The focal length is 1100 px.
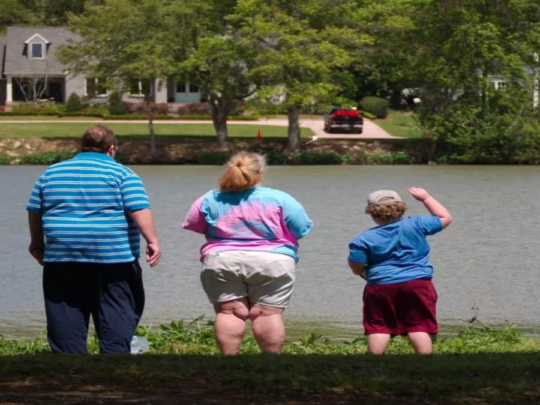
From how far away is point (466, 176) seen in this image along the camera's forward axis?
3700cm

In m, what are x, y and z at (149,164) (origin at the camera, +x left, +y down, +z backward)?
(4.89, -1.56, -44.55)

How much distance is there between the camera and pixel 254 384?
5.90m

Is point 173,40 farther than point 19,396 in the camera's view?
Yes

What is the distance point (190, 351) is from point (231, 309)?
108 cm

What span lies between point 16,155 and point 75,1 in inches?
1368

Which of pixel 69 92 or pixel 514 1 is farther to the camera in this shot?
pixel 69 92

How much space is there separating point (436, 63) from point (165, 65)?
36.2 feet

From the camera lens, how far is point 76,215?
714 centimetres

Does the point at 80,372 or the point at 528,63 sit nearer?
the point at 80,372

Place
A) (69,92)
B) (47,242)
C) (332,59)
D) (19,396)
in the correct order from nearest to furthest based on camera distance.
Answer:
(19,396)
(47,242)
(332,59)
(69,92)

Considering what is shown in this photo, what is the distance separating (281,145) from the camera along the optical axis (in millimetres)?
47016

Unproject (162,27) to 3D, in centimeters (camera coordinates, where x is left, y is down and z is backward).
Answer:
(444, -726, -4546)

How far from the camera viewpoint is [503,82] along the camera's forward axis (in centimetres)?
4543

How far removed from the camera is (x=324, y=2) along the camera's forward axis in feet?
148

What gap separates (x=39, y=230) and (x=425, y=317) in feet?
8.94

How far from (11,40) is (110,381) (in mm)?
68339

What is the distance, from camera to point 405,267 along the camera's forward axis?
7.68m

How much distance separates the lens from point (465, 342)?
9.10m

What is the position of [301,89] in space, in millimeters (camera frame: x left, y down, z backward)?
(-1242, -4475, -43372)

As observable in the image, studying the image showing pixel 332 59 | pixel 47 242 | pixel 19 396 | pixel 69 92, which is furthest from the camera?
pixel 69 92

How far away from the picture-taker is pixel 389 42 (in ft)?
153

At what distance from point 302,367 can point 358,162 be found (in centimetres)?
3888
